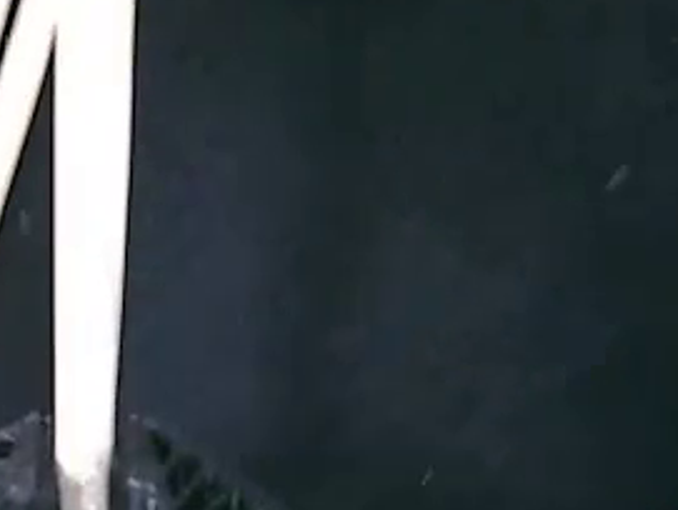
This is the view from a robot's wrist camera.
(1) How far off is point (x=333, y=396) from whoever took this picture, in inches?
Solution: The range from the camera to point (x=333, y=396) is 6.8in.
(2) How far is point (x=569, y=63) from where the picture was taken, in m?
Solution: From the lens, point (x=569, y=63) is about 0.178m away.
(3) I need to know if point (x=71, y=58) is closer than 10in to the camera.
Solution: Yep.
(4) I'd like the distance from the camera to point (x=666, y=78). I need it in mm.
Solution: Looking through the camera, point (x=666, y=78) is about 182mm away.
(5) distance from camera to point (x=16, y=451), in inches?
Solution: From where the picture was taken, point (x=16, y=451) is about 4.7in away.
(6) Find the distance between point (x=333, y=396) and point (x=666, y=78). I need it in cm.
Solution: The straight-line distance between point (x=333, y=396) and point (x=666, y=78) is 6.8cm.
